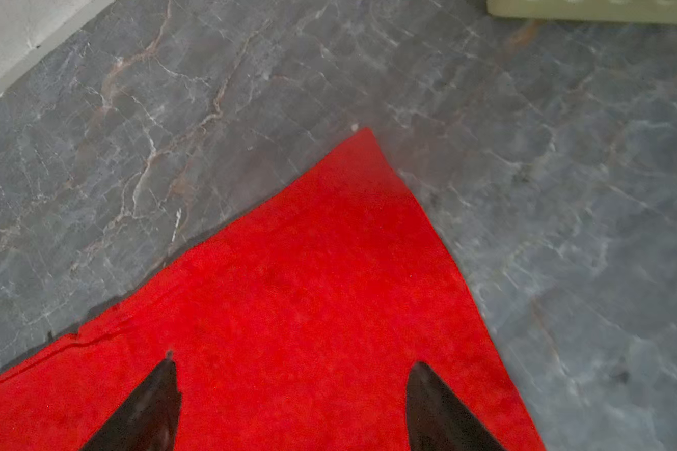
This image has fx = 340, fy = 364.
- Please check if the fingers are aligned to the red cloth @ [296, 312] within 3.1cm. Write 1 for yes and 0 for no.
- 0
- Tell me how much farther the gripper must advance to line up with the red cloth.
- 6.6cm
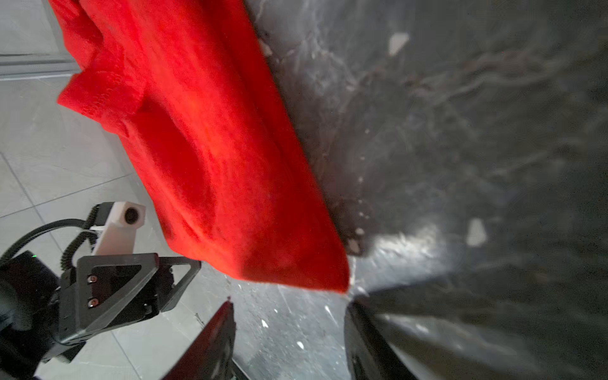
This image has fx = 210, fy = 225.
- Tell me how much farther the gripper must advance to line up with the red cloth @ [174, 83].
- 4.0cm
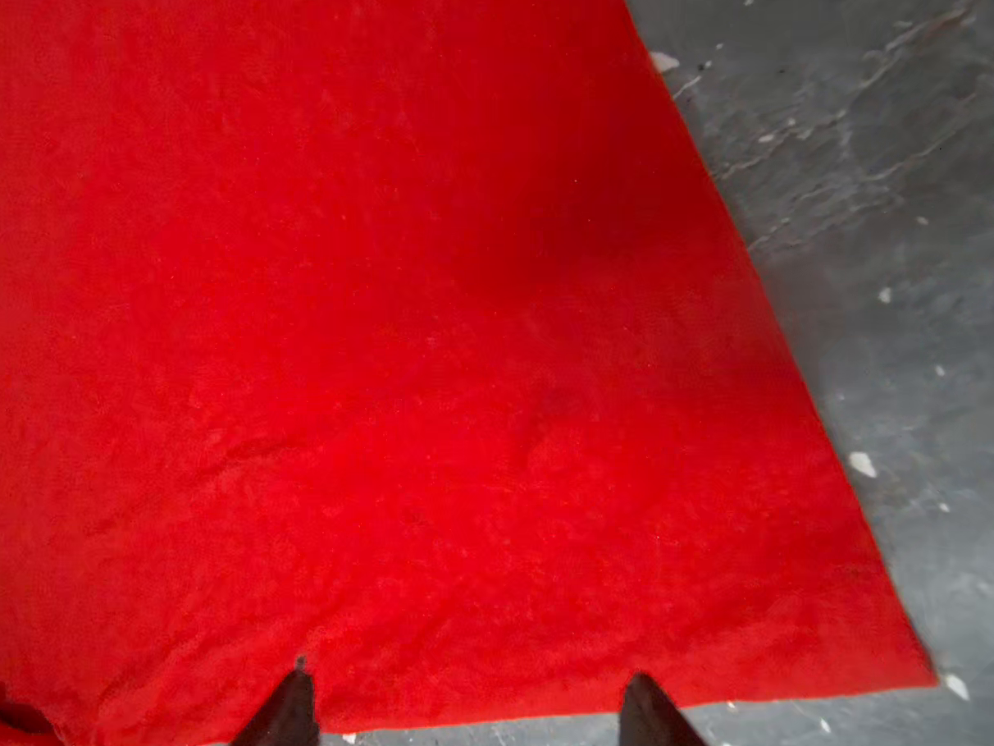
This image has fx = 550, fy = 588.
- Tell me how much farther the gripper must advance to line up with the red cloth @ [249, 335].
- 13.0cm
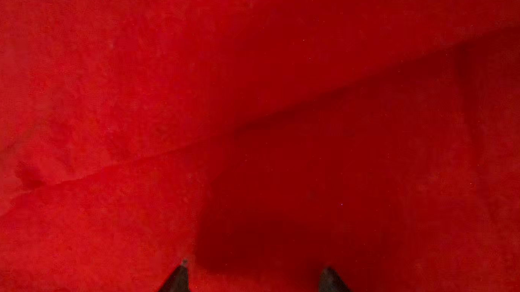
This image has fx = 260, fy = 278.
- Tell me how much farther the gripper must advance to line up with the red cloth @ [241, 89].
- 2.3cm
